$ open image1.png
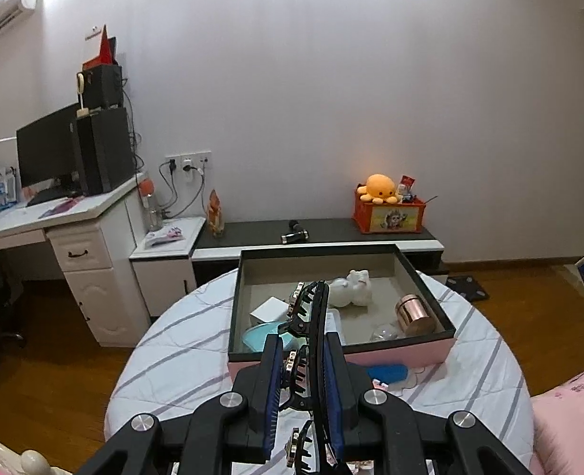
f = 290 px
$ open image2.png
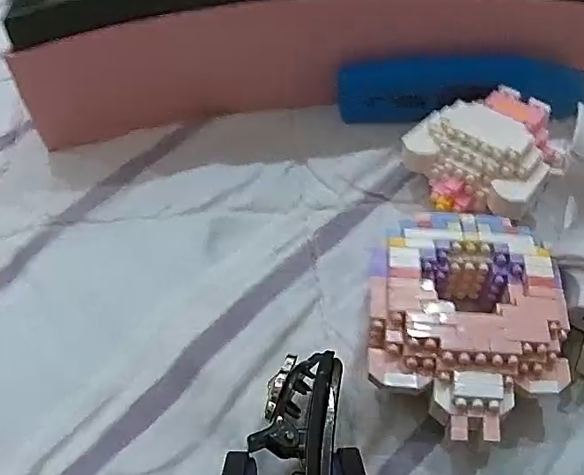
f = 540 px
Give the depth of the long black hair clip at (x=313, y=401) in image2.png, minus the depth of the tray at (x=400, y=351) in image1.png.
-19.7 centimetres
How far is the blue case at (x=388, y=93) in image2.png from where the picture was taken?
18.3 centimetres
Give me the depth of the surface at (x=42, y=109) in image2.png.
17.3 centimetres
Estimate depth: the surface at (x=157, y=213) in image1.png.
139.1 centimetres
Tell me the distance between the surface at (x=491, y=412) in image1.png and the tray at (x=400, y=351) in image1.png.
14.6 centimetres
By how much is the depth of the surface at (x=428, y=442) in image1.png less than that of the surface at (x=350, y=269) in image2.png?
9.4 centimetres
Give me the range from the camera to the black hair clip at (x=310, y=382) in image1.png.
9.7 centimetres
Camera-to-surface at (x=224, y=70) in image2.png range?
17.9 centimetres
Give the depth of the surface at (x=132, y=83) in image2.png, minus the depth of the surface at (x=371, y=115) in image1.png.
-118.0 centimetres
